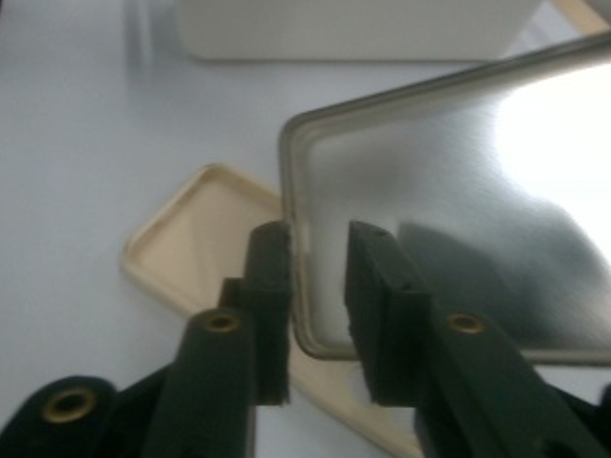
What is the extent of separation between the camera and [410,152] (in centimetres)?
12.3

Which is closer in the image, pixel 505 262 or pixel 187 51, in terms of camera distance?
pixel 505 262

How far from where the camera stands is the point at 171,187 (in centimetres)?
22.8

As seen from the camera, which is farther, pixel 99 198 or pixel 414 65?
pixel 414 65

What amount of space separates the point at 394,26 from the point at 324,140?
0.200 meters

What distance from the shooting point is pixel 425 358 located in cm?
7.5

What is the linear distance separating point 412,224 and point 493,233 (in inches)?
0.81

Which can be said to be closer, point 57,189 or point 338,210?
point 338,210

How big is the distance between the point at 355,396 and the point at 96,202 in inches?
6.31

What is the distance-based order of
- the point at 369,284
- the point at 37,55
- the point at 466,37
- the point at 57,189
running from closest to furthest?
the point at 369,284 < the point at 57,189 < the point at 37,55 < the point at 466,37

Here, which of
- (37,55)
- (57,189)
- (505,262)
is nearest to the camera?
(505,262)

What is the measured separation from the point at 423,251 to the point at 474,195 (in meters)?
0.020

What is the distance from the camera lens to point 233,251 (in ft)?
0.702

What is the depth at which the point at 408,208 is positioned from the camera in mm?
121

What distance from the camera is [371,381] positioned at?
0.082m

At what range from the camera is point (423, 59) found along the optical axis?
1.080 ft

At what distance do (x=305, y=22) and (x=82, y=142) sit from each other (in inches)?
6.32

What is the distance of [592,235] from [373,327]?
0.082 metres

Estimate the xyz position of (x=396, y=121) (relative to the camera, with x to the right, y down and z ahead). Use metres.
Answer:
(0.027, -0.032, 0.126)

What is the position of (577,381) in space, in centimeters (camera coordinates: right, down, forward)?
(13.1, 7.4, 21.1)

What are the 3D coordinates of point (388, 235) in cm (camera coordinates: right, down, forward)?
(1.9, 0.2, 9.6)

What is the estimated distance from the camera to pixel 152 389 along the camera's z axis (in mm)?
64

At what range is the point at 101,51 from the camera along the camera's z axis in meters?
0.275
